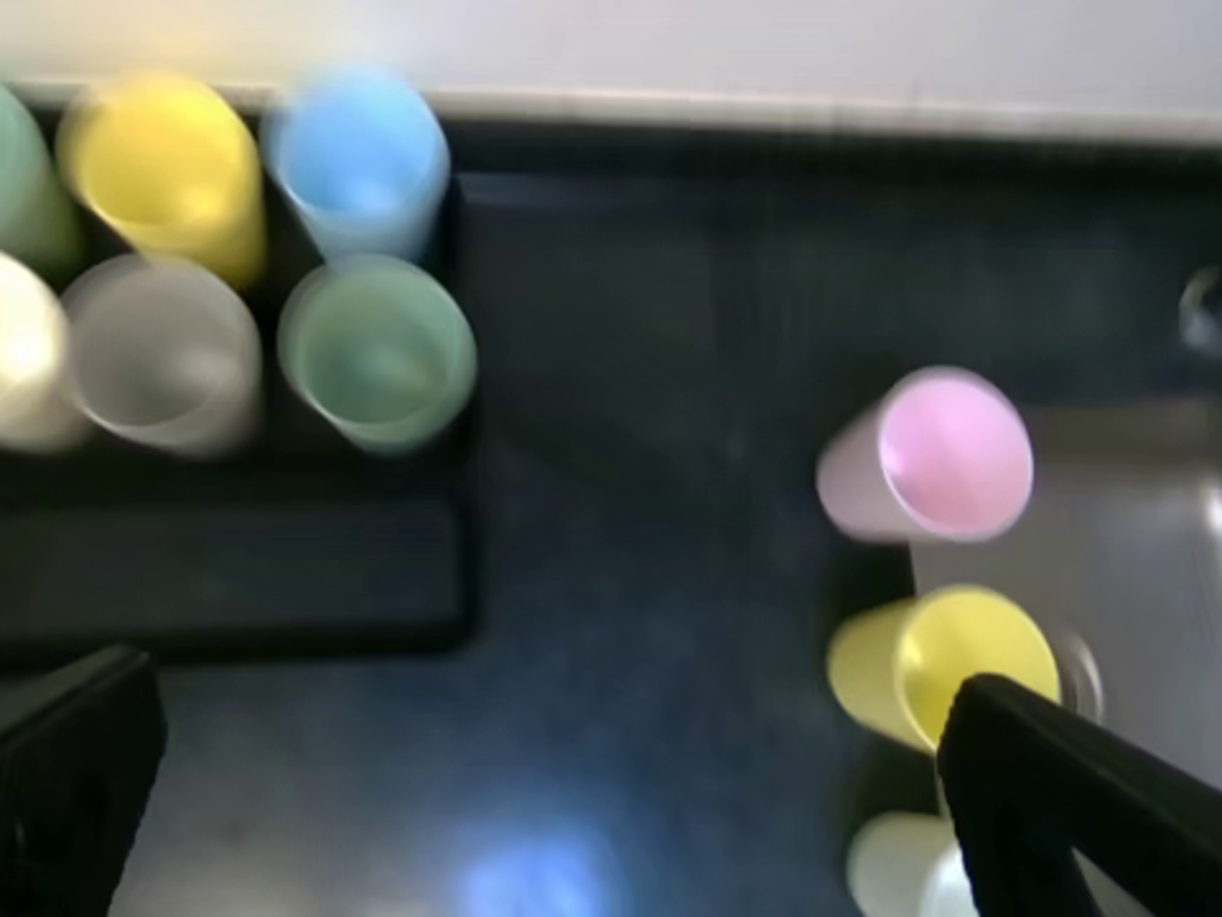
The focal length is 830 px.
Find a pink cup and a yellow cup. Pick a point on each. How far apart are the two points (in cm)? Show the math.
Pink cup: pixel (925, 472), depth ≈ 41.2 cm
Yellow cup: pixel (925, 640), depth ≈ 36.3 cm
Difference across the image ≈ 7.8 cm
Depth difference = 41.2 − 36.3 = 4.9 cm
Distance = √(difference across the image² + depth difference²) = √(7.8² + 4.9²) = 9.2 cm
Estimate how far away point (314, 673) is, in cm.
39.3
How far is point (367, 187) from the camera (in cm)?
37.5
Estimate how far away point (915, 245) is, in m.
0.49
